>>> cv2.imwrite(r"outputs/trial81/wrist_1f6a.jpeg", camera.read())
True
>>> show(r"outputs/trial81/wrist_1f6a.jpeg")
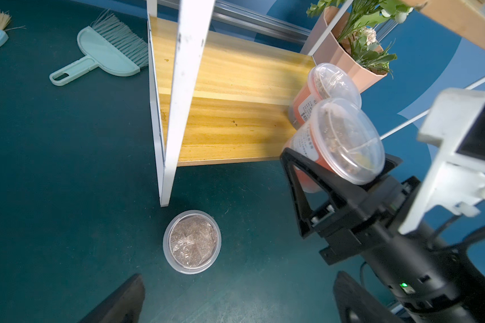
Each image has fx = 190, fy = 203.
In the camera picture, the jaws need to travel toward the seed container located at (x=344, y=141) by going up.
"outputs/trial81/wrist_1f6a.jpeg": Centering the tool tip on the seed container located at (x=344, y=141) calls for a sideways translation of 8.9 centimetres to the right.
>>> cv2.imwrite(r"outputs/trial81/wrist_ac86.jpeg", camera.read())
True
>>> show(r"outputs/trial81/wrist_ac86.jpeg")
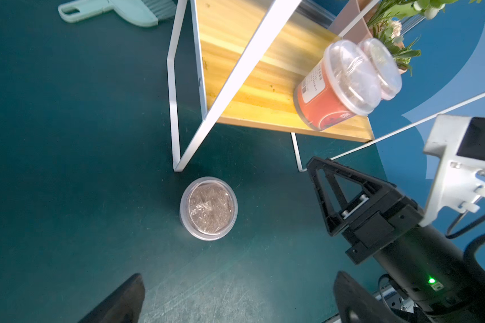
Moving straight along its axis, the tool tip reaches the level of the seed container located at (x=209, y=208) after 13.5 centimetres.
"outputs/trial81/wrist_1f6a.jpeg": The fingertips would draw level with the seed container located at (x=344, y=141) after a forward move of 9.0 centimetres.
